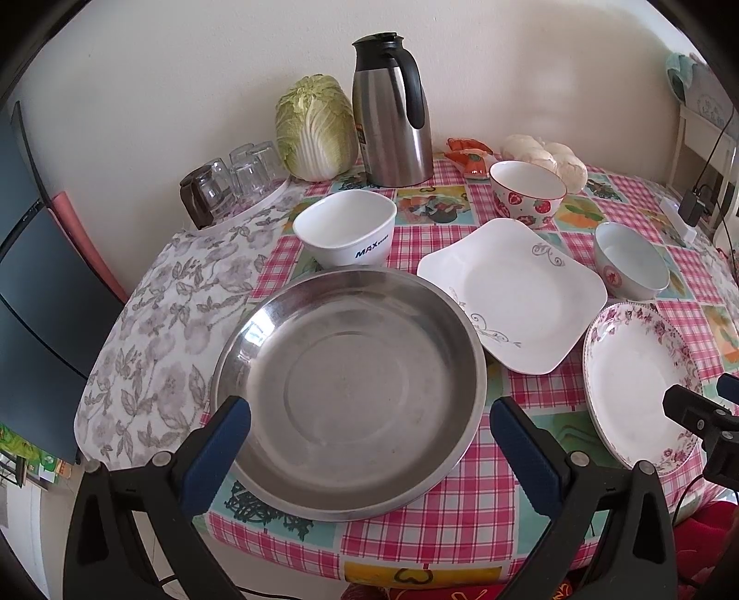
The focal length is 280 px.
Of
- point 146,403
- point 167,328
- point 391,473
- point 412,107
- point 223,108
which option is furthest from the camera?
point 223,108

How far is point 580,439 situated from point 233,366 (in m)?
0.319

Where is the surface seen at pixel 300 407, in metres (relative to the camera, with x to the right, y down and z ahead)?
(-0.060, 0.080, 0.236)

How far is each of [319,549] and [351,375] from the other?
153 millimetres

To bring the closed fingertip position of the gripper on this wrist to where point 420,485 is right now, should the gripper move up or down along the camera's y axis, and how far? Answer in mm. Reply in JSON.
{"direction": "down", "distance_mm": 70}

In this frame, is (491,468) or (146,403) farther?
(146,403)

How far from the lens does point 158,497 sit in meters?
0.045

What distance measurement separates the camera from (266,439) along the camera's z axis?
0.719ft

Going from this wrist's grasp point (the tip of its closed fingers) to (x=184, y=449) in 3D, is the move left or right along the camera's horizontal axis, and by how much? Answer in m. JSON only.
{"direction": "left", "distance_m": 0.055}

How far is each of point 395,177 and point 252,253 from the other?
0.864 feet

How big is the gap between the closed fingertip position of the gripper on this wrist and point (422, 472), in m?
0.086

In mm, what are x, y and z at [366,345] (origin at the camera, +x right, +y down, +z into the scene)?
(-2, 27, 265)

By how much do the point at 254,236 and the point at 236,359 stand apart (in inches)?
10.10

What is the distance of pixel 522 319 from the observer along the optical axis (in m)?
0.244

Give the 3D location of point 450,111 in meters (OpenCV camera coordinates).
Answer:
(0.178, -0.446, 0.476)

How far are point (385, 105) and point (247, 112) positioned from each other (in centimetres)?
38.8

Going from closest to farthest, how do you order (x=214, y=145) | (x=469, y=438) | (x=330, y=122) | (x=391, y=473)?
(x=469, y=438), (x=391, y=473), (x=330, y=122), (x=214, y=145)

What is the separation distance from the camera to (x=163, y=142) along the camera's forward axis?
1.758 feet

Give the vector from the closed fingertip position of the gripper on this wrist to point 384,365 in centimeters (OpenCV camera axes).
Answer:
(1.5, 0.8, 11.9)

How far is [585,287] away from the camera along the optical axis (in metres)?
0.232

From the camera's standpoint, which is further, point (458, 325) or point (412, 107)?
point (412, 107)

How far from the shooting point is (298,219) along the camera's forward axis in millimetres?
312

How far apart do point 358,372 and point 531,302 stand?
186mm

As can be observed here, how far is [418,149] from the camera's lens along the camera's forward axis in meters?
0.402

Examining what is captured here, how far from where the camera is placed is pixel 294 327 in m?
0.290

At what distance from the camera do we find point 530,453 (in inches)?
2.78

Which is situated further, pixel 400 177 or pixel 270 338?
pixel 400 177
